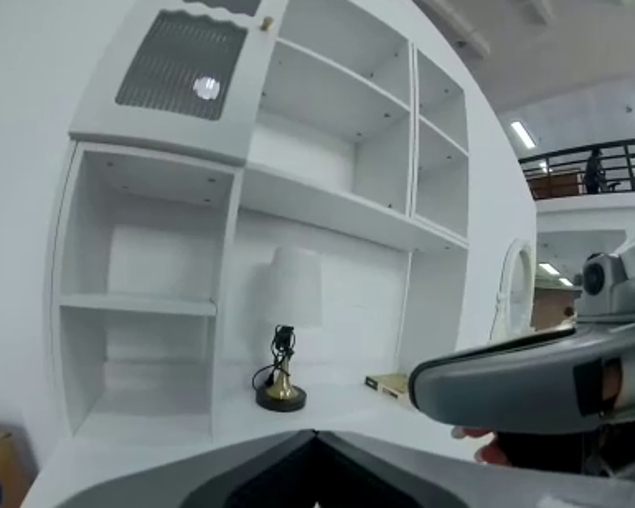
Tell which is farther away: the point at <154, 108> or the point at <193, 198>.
The point at <193, 198> sits farther back.
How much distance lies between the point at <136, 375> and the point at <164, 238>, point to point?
It comes to 0.348 meters.
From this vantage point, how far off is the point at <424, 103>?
Looks like 0.941 meters.
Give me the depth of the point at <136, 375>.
The depth is 0.474 meters.
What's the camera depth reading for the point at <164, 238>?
It's 0.566 meters away.
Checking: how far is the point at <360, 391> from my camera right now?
Depth: 0.697 meters.
